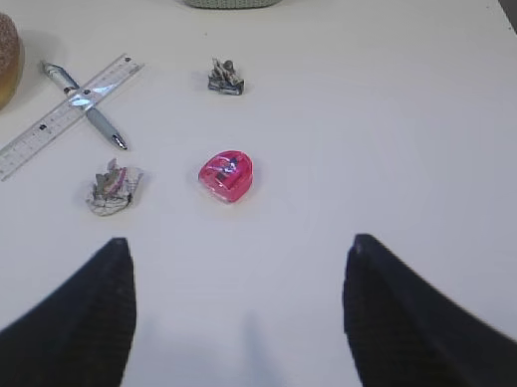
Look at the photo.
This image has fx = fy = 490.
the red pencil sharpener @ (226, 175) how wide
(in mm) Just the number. 41
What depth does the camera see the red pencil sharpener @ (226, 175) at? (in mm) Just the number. 381
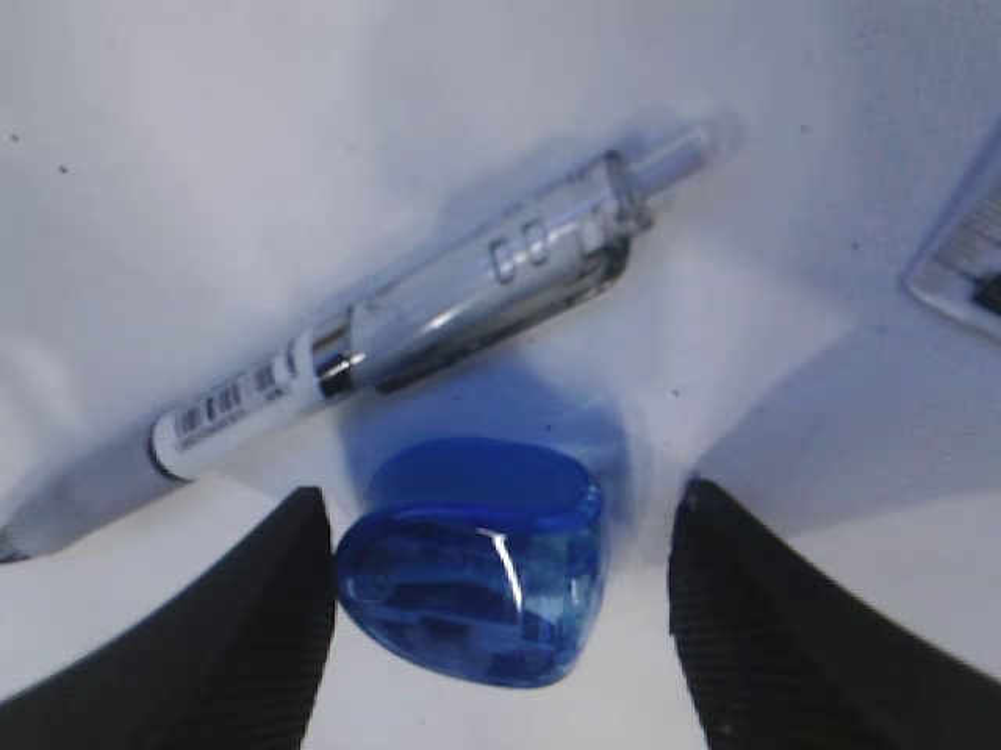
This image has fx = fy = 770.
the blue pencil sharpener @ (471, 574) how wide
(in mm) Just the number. 40
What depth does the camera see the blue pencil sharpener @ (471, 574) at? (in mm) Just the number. 113
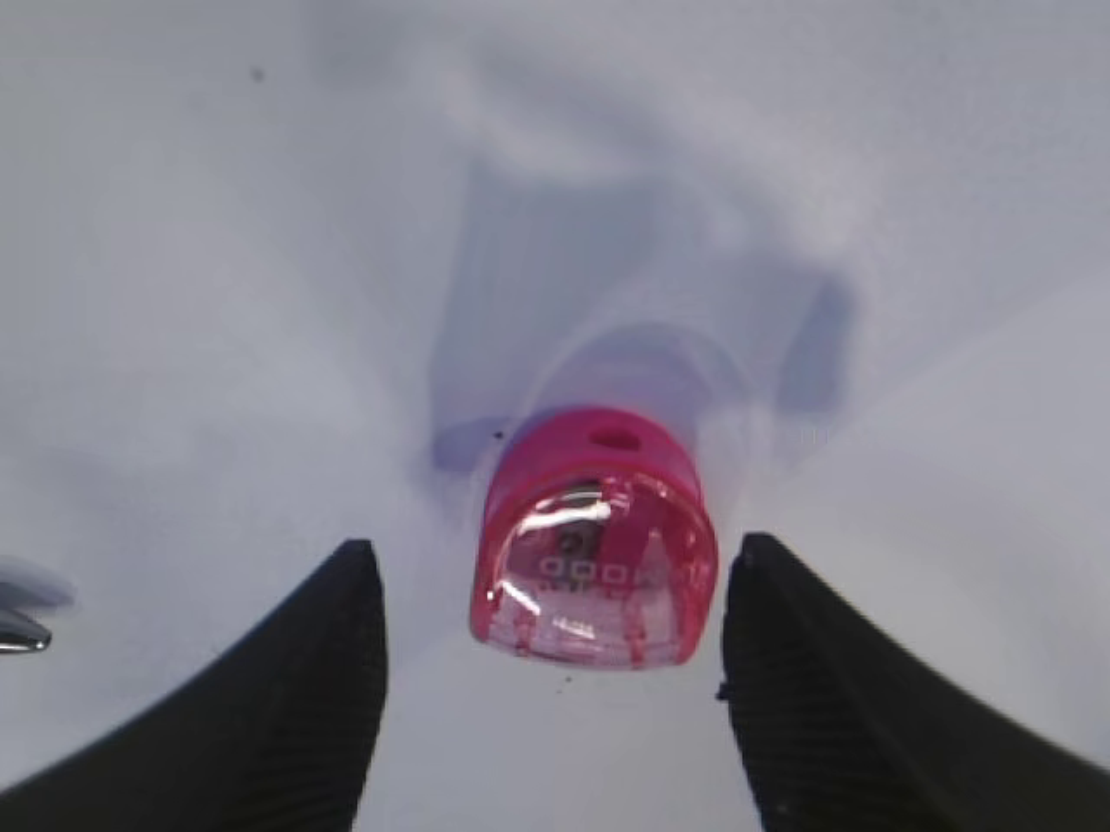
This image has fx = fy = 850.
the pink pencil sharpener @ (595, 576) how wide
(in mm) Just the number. 36
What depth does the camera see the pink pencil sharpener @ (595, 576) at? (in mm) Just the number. 129
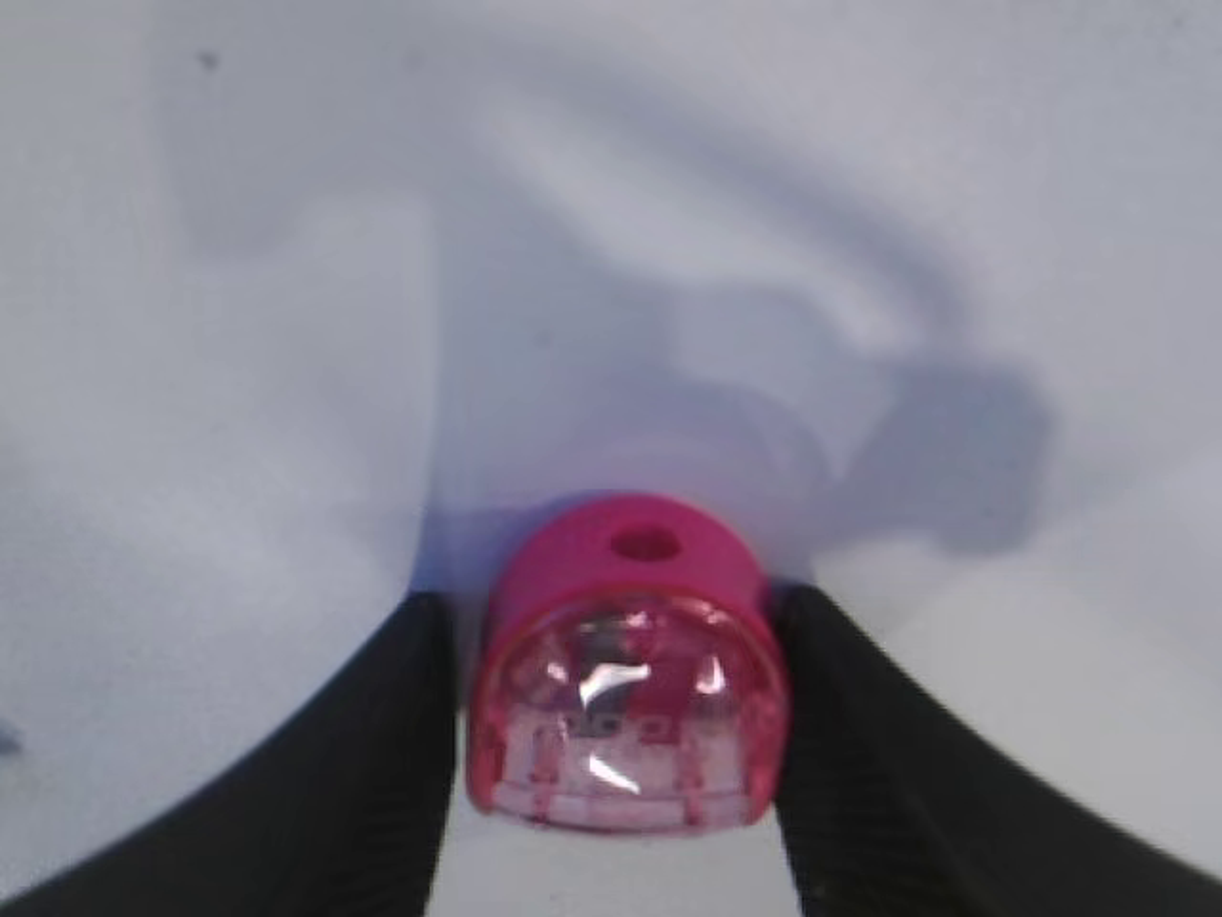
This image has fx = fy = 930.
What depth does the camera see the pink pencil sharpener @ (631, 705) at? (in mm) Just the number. 105
